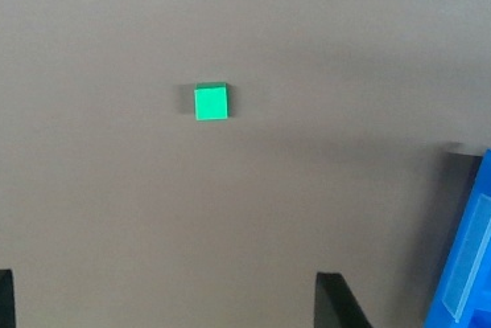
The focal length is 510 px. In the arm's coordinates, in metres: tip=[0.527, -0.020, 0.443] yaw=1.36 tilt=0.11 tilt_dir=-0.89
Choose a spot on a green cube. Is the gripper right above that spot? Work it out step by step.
Green cube: pixel (210, 95)
Where the gripper would land: (213, 103)
Gap right in the picture ≈ -0.004 m
Gap up in the picture ≈ 0.008 m
Picture right, in the arm's axes = (cos(yaw), sin(yaw)) = (cos(1.36), sin(1.36)) = (0.209, 0.978)
Picture up, in the arm's axes = (-sin(yaw), cos(yaw)) = (-0.978, 0.209)
Move = gap right × picture right + gap up × picture up = -0.004 × (0.209, 0.978) + 0.008 × (-0.978, 0.209) = (-0.009, -0.002) m
Goal = tip + move = (0.527, -0.020) + (-0.009, -0.002) = (0.518, -0.022) m
Length of the move = √((-0.009)² + (-0.002)²) = 0.009 m
Lined up (within 0.02 m)? 0.009 < 0.02, so yes
